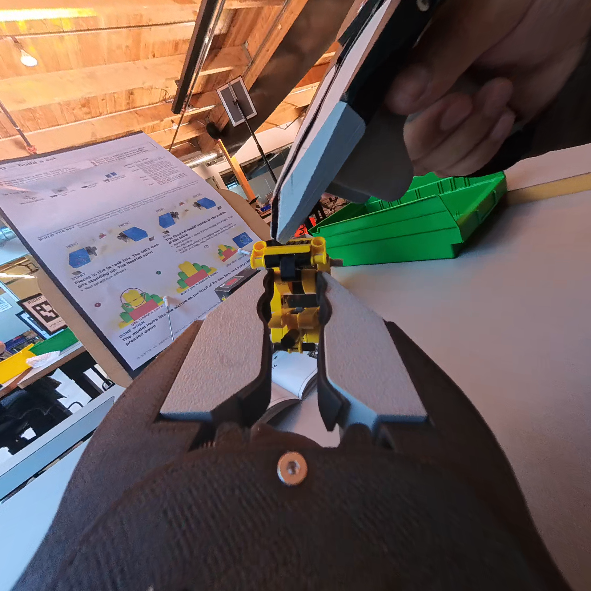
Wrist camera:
distance from the surface at (176, 4) to the surface at (510, 6) is roughly four thousand three hundred eighty-three millimetres
The depth of the surface at (78, 125) exceeds that of the surface at (510, 6) by four thousand one hundred forty-seven millimetres.
The distance of the surface at (108, 239) from the surface at (78, 125) is about five thousand nine hundred four millimetres.
Between the surface at (332, 402) and the surface at (32, 83), the distance is five thousand one hundred forty-six millimetres.
